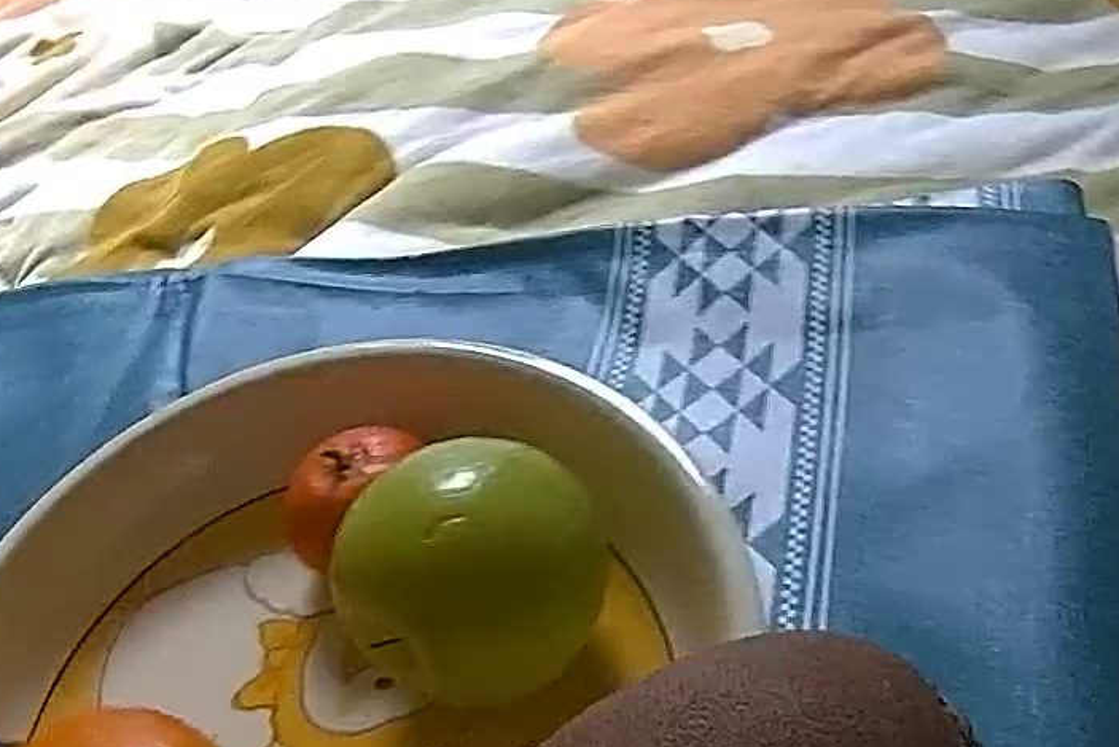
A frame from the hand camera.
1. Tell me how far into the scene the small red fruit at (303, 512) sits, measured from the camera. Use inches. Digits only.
10.3
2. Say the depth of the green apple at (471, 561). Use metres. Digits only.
0.219
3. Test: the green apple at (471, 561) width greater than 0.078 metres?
no
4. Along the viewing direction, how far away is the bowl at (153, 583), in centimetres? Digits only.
28.2
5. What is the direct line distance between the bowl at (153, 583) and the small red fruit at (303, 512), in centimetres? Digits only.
5.8
